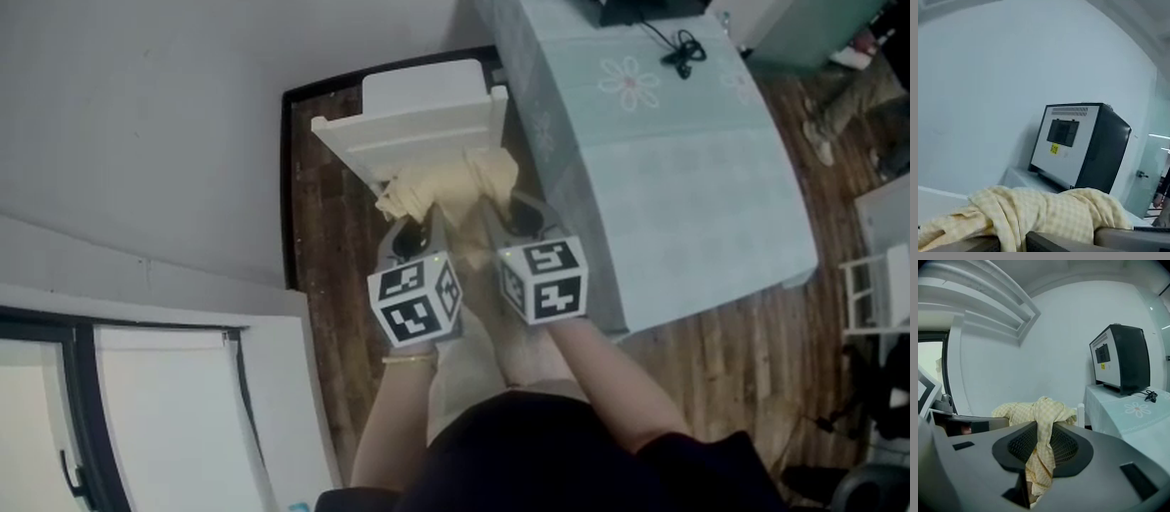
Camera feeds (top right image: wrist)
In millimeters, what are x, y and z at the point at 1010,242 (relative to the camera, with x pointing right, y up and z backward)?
(-19, -73, -73)

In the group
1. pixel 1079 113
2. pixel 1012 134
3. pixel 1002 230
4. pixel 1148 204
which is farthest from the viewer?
pixel 1148 204

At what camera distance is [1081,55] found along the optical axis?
4.306 feet

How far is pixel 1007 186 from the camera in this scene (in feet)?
2.986

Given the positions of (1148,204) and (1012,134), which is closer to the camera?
(1012,134)

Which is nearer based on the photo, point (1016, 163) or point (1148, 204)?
point (1016, 163)

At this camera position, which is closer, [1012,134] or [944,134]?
[944,134]

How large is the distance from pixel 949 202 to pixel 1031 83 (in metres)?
0.998

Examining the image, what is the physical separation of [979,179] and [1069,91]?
984 mm

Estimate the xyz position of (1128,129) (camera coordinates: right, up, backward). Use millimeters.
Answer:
(501, -3, -860)

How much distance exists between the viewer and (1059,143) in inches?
31.82

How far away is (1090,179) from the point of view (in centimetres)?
68.8

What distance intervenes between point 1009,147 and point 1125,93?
134.0cm

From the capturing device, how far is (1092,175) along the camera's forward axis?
0.693m

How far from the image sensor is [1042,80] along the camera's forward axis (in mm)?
1144

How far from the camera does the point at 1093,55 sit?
1374 mm

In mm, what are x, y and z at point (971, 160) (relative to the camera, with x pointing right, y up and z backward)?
(-493, -224, -907)

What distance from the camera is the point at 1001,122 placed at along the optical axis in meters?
1.009

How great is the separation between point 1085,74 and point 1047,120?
0.663m

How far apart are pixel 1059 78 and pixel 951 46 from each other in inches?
32.30

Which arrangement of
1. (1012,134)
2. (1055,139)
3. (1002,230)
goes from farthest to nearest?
1. (1012,134)
2. (1055,139)
3. (1002,230)

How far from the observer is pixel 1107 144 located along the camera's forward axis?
738 mm

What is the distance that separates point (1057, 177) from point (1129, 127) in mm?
522
